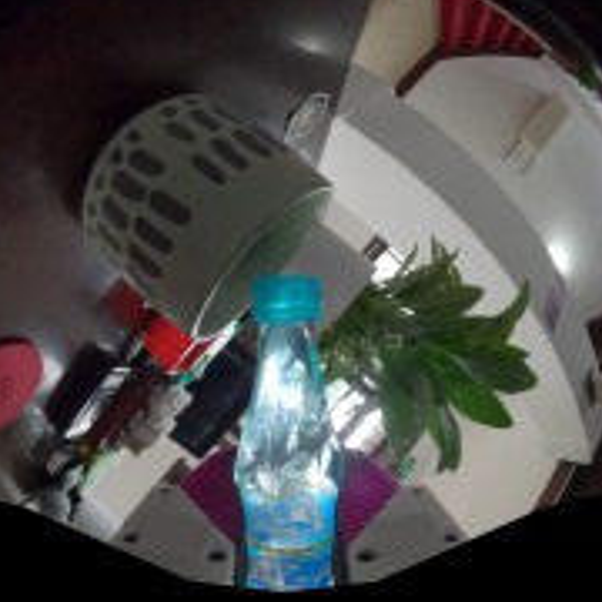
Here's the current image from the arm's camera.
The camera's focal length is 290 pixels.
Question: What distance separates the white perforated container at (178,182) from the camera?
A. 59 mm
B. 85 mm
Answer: B

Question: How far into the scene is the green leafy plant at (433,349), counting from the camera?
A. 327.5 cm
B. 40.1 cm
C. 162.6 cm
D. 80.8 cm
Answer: B

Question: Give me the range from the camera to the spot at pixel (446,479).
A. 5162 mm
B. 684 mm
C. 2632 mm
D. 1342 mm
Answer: C

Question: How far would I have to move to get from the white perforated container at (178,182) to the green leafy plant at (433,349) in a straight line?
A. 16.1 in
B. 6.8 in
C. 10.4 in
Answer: A

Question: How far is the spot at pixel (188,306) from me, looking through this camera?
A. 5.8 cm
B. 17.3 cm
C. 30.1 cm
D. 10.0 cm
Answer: D

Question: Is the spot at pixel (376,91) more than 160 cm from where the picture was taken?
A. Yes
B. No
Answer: B

